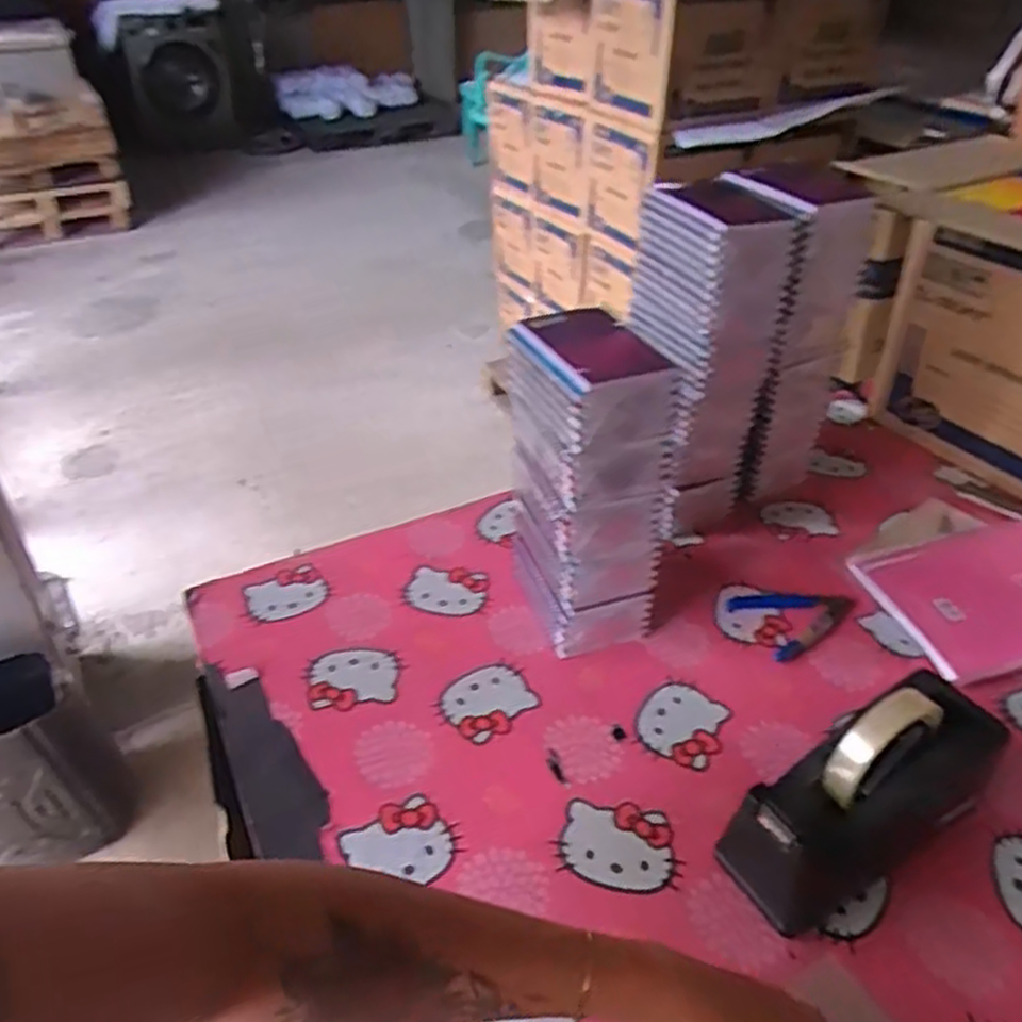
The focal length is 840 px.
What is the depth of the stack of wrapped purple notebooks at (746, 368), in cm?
88.6
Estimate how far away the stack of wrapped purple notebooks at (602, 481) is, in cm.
76.6
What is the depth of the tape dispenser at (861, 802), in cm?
58.7
